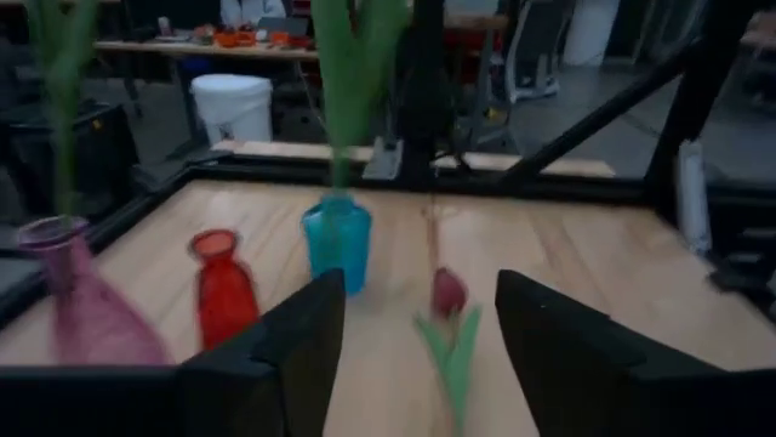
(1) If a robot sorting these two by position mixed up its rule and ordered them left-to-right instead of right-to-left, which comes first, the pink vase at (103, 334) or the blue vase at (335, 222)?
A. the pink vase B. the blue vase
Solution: A.
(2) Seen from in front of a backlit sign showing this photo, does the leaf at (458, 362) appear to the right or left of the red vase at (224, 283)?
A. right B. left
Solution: A.
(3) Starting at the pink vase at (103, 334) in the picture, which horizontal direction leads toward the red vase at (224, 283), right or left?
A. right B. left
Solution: A.
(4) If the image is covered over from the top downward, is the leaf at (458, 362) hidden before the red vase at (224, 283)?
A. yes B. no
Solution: B.
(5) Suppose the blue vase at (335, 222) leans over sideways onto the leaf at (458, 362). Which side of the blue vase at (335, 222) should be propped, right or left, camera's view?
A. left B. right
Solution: B.
